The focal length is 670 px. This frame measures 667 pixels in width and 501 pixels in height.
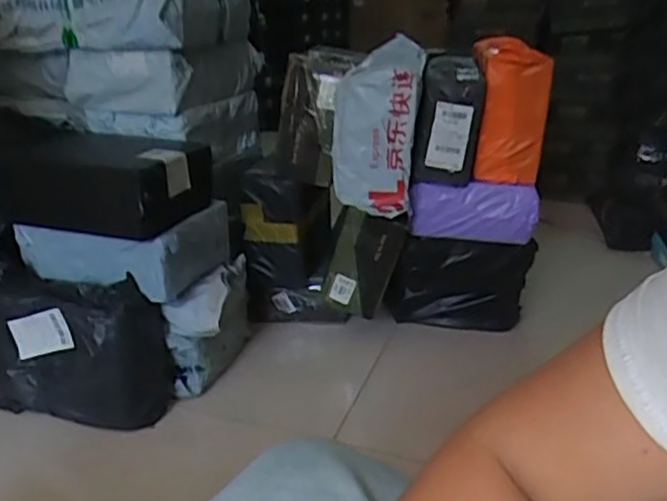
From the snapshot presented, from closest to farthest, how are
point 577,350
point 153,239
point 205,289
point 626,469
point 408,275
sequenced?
point 626,469, point 577,350, point 153,239, point 205,289, point 408,275

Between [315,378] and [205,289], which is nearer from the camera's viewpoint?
[205,289]

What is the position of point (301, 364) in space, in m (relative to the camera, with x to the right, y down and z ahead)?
(-0.077, 0.271, 1.601)

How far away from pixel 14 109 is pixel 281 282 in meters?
0.717

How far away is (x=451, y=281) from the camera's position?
152.8cm

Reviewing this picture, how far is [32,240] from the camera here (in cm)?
125.7

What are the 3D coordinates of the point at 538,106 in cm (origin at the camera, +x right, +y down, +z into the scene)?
(42.4, -29.7, 138.8)

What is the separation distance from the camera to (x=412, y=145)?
134.2 centimetres

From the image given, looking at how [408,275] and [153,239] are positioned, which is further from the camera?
[408,275]

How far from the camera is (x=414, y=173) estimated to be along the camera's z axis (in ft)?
4.510

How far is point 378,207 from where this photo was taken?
54.59 inches

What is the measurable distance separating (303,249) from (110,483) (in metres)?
0.630

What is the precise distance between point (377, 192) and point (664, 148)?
1.186 meters

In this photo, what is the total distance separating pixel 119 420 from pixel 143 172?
0.457 m

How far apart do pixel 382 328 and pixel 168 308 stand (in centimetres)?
60.1

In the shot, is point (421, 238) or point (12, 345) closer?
point (12, 345)

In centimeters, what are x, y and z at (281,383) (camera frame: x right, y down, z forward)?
(-11.9, 30.7, 155.4)

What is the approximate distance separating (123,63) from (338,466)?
1149mm

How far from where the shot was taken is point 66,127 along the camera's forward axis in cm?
144.8

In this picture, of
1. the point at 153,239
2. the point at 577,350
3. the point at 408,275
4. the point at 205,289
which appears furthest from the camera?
the point at 408,275

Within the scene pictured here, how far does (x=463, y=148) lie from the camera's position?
4.484 feet

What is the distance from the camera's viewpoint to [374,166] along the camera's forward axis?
1.338 meters

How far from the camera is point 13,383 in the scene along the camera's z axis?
1251 millimetres
